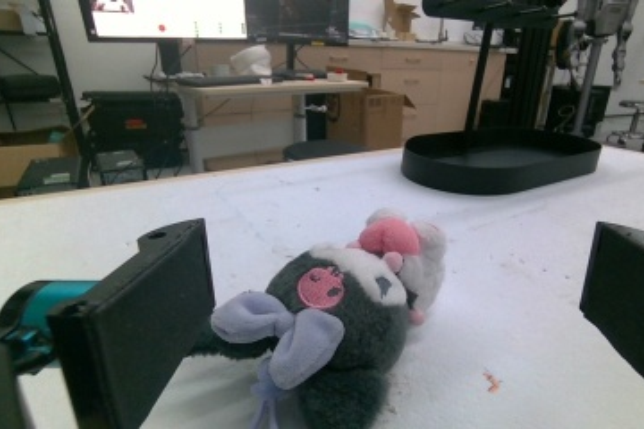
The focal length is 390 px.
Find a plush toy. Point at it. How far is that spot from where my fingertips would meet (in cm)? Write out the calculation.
Where the fingertips would meet: at (391, 240), depth ≈ 11.4 cm
Plush toy: at (328, 317), depth ≈ 14.0 cm
Forward = object depth - fingertip depth = 14.0 - 11.4 = 2.6 cm
Right of the fingertips ≈ -2.0 cm
Down from the fingertips ≈ 2.9 cm
Distance = √(forward² + right² + down²) = √(2.6² + (-2.0)² + 2.9²) = 4.4 cm
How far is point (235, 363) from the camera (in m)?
0.179
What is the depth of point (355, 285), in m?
0.153
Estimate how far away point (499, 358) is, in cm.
18.7
